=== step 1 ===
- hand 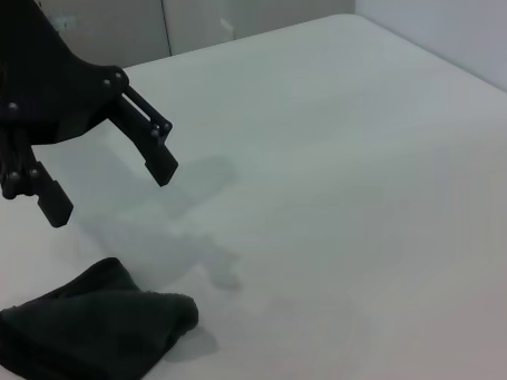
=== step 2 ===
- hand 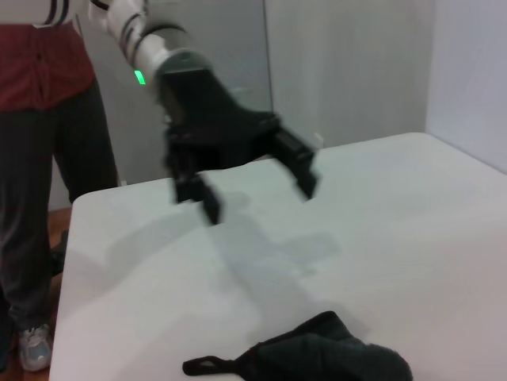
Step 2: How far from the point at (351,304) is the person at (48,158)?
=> 40.1 inches
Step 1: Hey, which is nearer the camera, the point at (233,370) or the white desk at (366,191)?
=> the point at (233,370)
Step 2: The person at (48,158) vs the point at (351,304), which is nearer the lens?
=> the point at (351,304)
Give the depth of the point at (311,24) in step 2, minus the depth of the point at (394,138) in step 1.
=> 40.7 inches
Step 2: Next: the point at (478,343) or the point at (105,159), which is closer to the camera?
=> the point at (478,343)
